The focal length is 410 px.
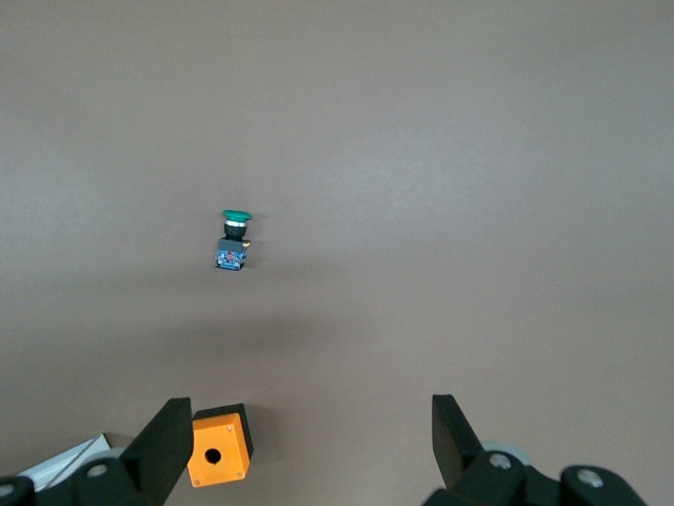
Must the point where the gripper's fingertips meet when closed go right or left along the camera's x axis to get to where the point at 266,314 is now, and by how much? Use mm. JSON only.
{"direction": "left", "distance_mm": 92}

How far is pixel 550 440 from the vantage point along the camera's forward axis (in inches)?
23.75

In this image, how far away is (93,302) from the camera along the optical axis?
57.4 centimetres

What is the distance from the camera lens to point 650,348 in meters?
0.591

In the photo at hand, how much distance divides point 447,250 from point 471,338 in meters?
0.134

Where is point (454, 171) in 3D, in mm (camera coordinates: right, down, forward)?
(159, -115, 564)

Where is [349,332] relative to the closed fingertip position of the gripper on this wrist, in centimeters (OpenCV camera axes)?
(2.5, 5.2, 42.0)

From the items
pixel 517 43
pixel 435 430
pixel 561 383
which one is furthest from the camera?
pixel 561 383

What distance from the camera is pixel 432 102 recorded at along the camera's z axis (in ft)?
1.820

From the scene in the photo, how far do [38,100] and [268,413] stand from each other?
53.7 cm

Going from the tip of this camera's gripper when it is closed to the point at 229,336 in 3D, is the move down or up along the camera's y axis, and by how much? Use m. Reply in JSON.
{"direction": "down", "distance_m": 0.058}

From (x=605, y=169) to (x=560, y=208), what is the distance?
0.081 m

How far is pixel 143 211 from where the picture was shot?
564mm

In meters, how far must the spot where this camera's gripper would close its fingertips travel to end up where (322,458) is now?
0.500

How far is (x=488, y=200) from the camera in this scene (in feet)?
1.865

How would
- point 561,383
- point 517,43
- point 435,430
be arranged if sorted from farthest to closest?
point 561,383
point 517,43
point 435,430

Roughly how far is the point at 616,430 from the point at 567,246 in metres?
0.291

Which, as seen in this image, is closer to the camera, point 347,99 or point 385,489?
point 347,99

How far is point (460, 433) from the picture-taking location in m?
0.119

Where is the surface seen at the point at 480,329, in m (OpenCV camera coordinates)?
(0.203, 0.108, 0.586)

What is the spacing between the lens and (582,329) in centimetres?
58.8

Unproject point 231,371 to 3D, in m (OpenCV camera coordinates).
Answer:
(-0.156, 0.169, 0.587)

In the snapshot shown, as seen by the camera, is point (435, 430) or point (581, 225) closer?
point (435, 430)

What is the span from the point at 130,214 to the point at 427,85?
446 millimetres

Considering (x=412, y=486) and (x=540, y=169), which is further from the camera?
(x=412, y=486)

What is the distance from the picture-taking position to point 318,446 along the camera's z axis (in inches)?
23.60

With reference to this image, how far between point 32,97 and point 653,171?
862 mm
